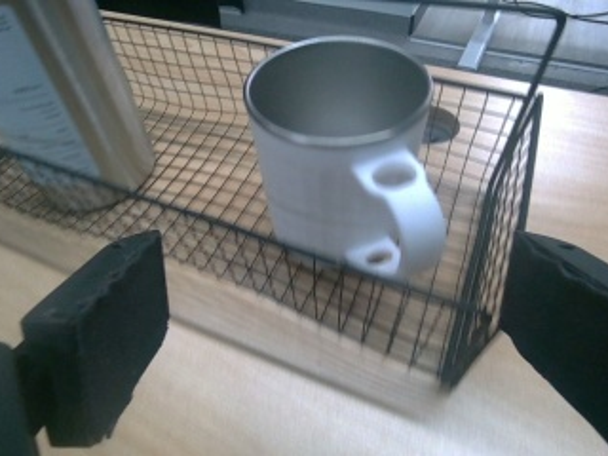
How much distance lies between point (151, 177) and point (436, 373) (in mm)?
233

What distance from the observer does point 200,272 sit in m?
0.251

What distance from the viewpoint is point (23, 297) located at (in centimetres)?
24.7

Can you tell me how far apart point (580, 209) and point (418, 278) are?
122 mm

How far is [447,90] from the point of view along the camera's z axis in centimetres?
35.6

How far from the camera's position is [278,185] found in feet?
0.631

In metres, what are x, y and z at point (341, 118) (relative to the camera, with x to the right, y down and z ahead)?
(0.020, -0.059, 0.223)

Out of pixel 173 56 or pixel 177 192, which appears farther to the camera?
pixel 173 56

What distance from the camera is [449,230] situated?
0.260m

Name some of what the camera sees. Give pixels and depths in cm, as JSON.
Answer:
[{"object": "basket", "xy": [483, 257], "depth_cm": 23.3}, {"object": "tumbler", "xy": [38, 86], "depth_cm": 21.3}, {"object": "mug", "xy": [337, 151], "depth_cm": 16.5}]

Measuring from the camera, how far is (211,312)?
23.4 cm

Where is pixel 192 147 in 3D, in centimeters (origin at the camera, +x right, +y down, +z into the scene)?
(-8.8, -6.4, 32.4)

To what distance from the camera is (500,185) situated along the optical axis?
0.867 feet

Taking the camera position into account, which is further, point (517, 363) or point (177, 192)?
point (177, 192)

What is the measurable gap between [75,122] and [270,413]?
0.194 metres

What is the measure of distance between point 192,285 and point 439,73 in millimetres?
285

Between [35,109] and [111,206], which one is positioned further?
[111,206]

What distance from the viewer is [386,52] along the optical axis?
0.204m
